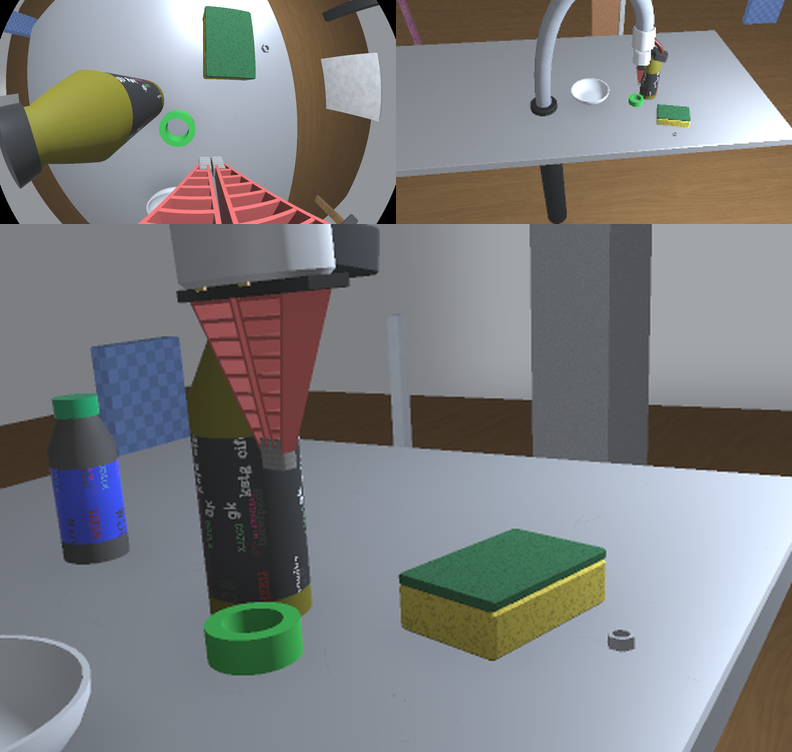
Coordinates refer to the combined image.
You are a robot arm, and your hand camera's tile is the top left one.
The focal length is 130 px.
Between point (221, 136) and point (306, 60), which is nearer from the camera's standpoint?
point (221, 136)

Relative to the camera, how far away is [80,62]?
16.3cm

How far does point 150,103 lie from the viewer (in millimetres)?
117

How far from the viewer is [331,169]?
115.8cm

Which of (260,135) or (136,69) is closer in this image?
(136,69)

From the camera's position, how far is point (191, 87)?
185 millimetres

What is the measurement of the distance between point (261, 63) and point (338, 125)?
6.515ft

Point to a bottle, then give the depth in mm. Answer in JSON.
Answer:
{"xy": [76, 122], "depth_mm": 38}

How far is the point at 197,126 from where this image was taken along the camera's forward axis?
0.195 meters

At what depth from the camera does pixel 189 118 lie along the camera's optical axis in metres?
0.173

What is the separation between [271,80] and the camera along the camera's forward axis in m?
0.190

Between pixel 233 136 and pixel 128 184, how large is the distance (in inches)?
8.75

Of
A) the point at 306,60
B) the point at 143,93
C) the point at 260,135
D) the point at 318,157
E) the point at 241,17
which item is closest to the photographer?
the point at 143,93

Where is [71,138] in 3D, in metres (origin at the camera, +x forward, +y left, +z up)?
(0.035, 0.052, -0.011)

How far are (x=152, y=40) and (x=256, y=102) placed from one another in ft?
0.618

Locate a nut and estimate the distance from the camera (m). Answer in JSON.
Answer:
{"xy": [267, 48], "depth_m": 0.178}

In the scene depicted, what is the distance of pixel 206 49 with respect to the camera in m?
0.147

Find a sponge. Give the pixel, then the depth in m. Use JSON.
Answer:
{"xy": [227, 44], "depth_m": 0.146}

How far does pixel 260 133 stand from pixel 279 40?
0.171 m

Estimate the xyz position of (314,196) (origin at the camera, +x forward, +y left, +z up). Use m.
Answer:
(1.229, -1.927, -1.407)
